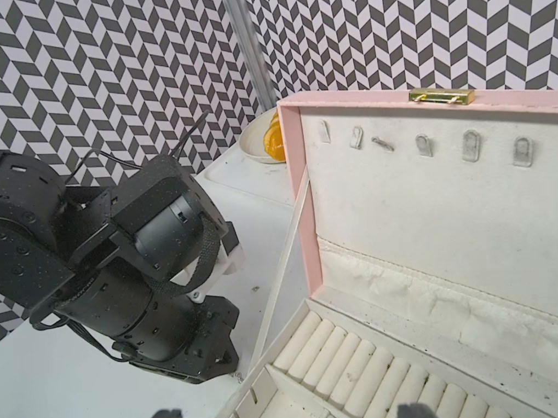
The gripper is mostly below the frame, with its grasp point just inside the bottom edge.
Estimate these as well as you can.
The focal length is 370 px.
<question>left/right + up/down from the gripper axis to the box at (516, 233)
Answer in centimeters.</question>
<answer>right by 14.3 cm / down by 2.1 cm</answer>
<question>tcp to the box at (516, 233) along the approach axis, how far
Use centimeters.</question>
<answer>12.3 cm</answer>
